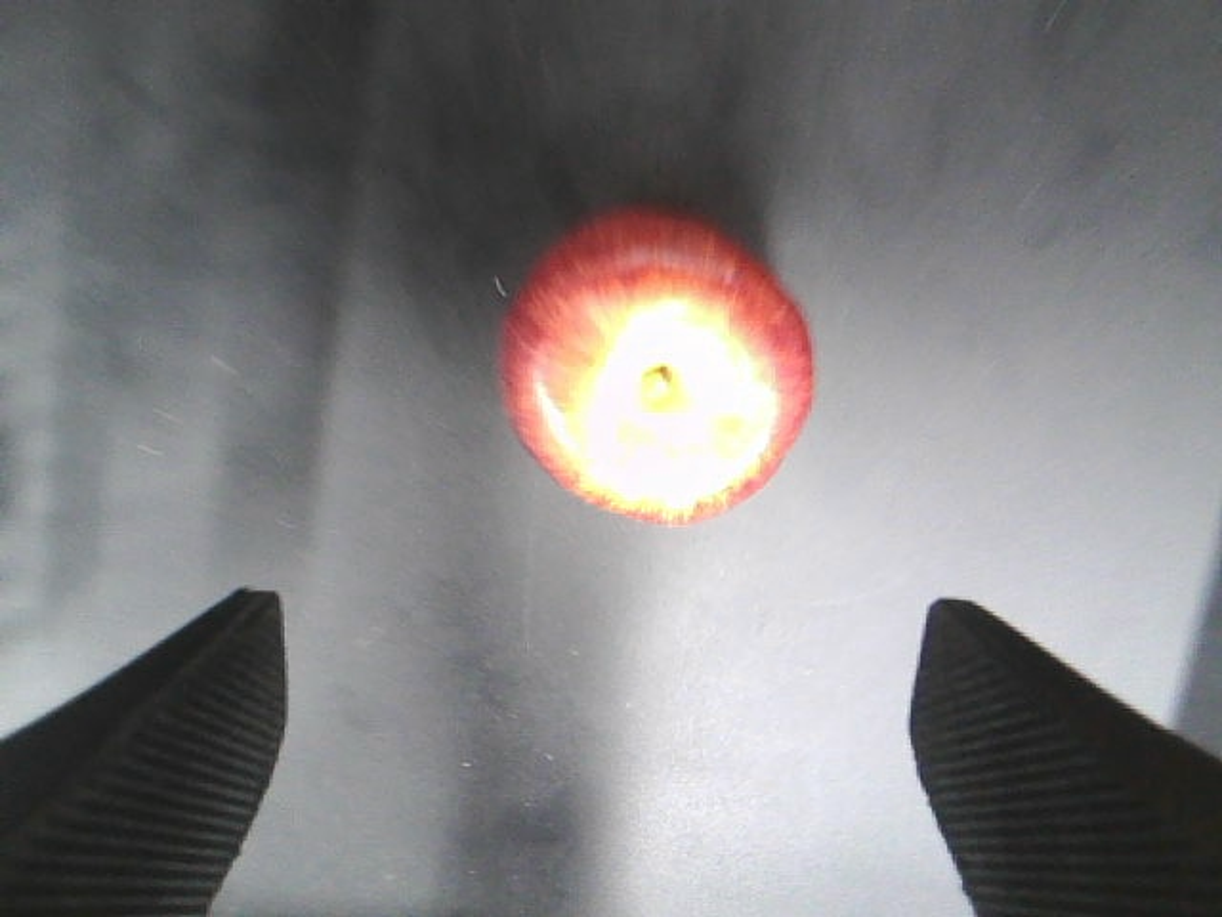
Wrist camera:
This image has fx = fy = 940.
- From this photo, how wide is the apple?
Options: 10.6 cm | 7.1 cm
- 7.1 cm
- The apple — depth?
Options: 38.0 cm | 20.9 cm
- 20.9 cm
